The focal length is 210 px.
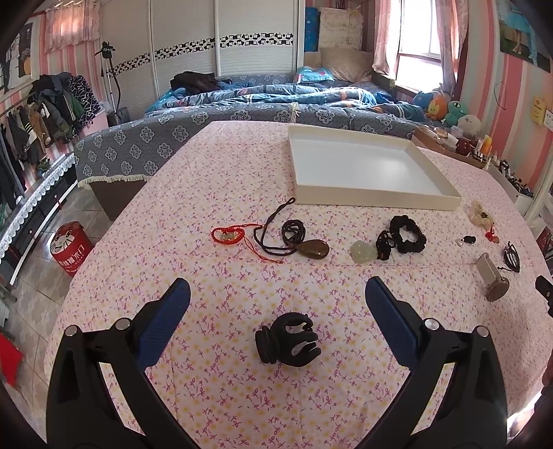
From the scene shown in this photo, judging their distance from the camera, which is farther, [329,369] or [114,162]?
[114,162]

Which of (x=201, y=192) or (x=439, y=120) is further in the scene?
(x=439, y=120)

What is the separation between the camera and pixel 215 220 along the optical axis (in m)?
0.28

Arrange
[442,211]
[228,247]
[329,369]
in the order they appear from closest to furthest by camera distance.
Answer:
[329,369], [228,247], [442,211]

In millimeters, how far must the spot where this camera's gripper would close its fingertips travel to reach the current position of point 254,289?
93

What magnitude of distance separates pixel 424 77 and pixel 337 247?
224.2 centimetres

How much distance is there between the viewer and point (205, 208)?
0.30 meters

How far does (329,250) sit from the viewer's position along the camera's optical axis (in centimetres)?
25.3

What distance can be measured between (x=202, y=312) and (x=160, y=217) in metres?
0.17

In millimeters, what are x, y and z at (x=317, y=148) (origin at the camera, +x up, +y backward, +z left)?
(157, -445, -89)

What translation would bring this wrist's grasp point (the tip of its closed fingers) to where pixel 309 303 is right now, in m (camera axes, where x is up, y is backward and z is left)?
(-0.049, -0.073, -0.033)

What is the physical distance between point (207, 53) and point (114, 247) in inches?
113.38

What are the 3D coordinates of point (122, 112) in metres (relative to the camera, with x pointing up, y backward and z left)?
(1.590, -2.226, 2.254)

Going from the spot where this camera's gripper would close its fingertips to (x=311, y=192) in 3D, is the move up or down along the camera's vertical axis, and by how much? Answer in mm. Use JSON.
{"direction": "up", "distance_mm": 74}

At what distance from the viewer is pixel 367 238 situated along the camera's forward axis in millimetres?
267

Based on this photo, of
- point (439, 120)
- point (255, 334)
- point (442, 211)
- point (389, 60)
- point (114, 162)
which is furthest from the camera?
point (389, 60)

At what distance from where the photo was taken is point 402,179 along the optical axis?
0.38 meters

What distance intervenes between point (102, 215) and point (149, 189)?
5.056 ft

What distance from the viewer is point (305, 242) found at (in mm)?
250

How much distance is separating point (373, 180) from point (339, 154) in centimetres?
10.5

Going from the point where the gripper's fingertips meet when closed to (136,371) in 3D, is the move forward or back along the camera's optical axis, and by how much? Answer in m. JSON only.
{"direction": "back", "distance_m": 0.089}

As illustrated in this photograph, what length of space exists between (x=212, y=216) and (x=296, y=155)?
22.3 centimetres

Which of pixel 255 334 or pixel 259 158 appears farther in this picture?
pixel 259 158

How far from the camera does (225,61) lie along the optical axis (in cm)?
209.6

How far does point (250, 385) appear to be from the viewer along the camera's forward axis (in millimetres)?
142

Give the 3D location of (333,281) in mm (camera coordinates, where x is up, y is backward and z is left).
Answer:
(-66, -222, -62)

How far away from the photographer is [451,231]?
0.910ft
